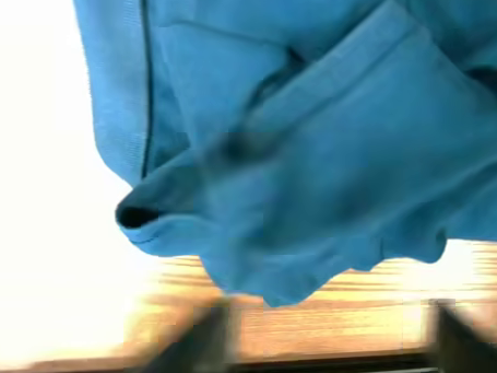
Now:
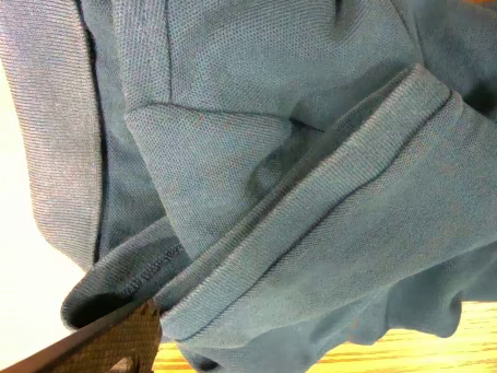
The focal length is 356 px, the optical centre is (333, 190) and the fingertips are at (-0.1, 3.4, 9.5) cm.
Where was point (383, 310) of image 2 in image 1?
[379, 239]
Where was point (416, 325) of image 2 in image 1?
[410, 251]
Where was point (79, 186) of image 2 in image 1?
[130, 115]
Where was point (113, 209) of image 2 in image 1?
[158, 137]
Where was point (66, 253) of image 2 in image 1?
[118, 173]
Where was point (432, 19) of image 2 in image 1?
out of view
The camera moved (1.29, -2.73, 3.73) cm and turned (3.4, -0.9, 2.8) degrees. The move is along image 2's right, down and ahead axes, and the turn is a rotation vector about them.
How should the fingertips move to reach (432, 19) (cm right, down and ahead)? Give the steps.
Match in image 1: out of view, so can't triangulate
Depth by eye ≈ 17.0 cm
Right of the camera = (x - centre x) · depth / focal length = (432 - 333) · 17.0 / 356 = 4.7 cm
Down from the camera = (y - centre y) · depth / focal length = (19 - 190) · 17.0 / 356 = -8.2 cm
From the fingertips = (right, down, depth) - fingertips = (4.7, -8.2, 17.0) - (-0.1, 3.4, 9.5) = (4.8, -11.6, 7.5) cm
Between the fingers? no
